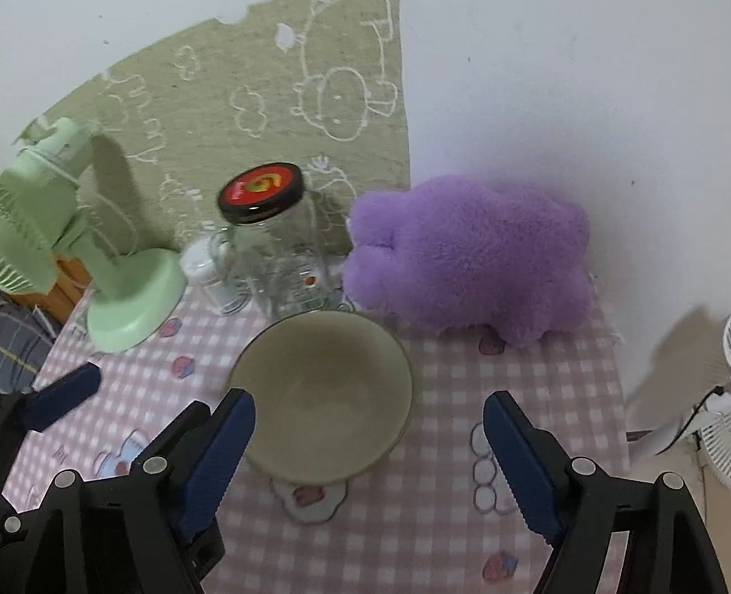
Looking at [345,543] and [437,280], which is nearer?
[345,543]

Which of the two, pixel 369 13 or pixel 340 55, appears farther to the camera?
pixel 340 55

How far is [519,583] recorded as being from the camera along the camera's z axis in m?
0.159

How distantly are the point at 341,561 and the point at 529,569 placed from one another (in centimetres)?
13.4

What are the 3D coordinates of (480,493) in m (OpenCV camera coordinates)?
(0.083, 0.141, 0.211)

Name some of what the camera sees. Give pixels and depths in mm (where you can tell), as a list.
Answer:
- green desk fan (51, 237)
- small white-capped container (201, 262): 304 mm
- purple plush toy (472, 256): 252 mm

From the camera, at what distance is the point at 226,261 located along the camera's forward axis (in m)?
0.302

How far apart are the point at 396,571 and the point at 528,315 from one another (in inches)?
8.65

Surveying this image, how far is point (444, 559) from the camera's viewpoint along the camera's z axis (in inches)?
7.17

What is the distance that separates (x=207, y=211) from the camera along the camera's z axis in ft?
1.261

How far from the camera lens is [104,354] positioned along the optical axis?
13.28 inches

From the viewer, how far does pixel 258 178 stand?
0.256 metres

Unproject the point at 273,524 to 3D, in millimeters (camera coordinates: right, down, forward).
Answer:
(-69, 169, 211)

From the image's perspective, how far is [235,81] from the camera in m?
0.256

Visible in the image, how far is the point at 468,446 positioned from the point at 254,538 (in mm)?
178

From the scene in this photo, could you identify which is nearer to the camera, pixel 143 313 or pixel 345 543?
pixel 345 543

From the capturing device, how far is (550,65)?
199 mm

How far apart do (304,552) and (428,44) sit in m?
0.389
